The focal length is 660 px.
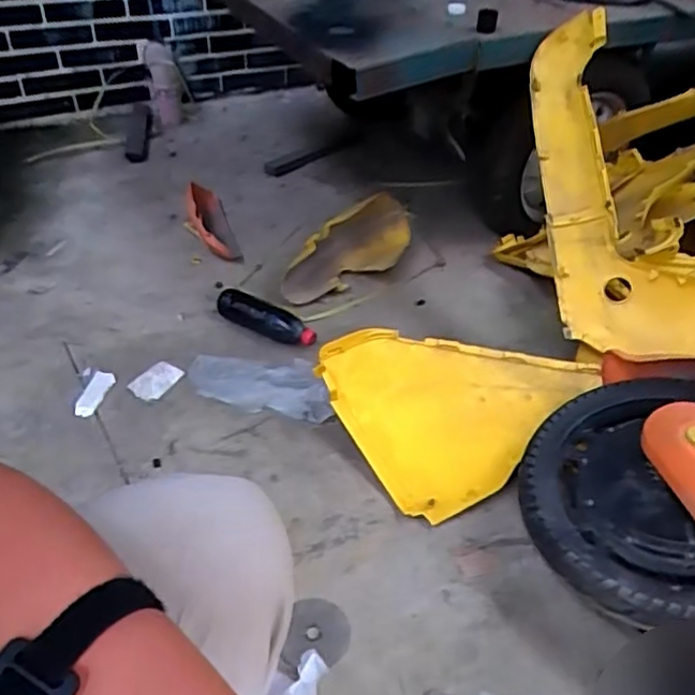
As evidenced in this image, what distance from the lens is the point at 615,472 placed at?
86.7cm

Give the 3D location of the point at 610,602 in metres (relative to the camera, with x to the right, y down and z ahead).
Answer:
(0.306, 0.296, 0.765)

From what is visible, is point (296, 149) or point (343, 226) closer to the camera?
point (343, 226)

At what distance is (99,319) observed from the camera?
136.3 cm

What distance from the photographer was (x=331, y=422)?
1118 millimetres

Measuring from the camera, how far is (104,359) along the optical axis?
1259 millimetres

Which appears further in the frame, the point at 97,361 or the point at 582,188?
the point at 97,361

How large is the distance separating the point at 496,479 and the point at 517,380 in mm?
184

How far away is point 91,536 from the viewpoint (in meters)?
0.33

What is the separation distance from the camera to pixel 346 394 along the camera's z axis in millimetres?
1109

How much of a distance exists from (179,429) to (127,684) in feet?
2.96

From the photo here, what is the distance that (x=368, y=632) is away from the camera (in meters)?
0.86

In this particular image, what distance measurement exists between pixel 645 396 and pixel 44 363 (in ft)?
3.42

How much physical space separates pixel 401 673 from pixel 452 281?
869 mm

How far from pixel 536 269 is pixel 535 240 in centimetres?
11.8

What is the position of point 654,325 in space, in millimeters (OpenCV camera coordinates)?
(491, -35, 1053)

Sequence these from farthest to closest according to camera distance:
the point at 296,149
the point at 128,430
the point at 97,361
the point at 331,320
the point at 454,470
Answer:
1. the point at 296,149
2. the point at 331,320
3. the point at 97,361
4. the point at 128,430
5. the point at 454,470

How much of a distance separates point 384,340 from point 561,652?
0.54m

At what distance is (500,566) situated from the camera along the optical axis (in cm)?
93.2

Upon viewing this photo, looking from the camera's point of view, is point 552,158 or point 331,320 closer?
point 552,158

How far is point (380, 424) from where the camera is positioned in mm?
1091

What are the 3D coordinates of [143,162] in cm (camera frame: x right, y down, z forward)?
(-54.3, -49.2, 175.0)

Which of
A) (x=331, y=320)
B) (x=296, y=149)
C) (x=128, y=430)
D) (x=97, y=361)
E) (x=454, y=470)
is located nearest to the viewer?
(x=454, y=470)
